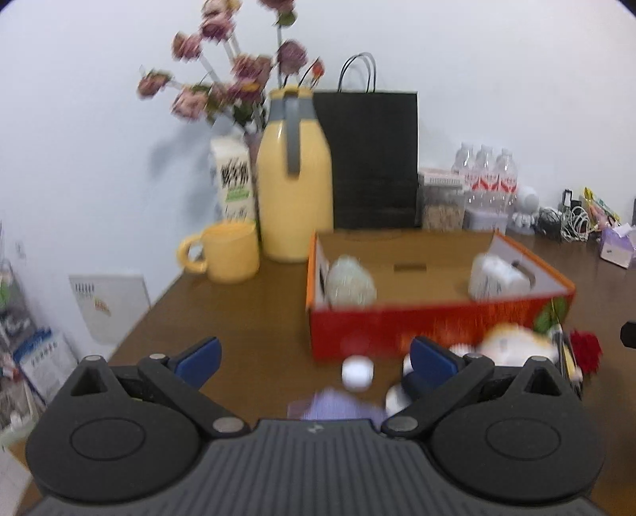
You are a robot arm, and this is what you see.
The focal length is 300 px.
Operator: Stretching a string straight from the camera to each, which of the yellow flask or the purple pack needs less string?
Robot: the purple pack
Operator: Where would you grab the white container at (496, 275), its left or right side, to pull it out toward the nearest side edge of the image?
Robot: right
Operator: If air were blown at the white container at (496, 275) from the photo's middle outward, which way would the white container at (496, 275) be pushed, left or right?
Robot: right
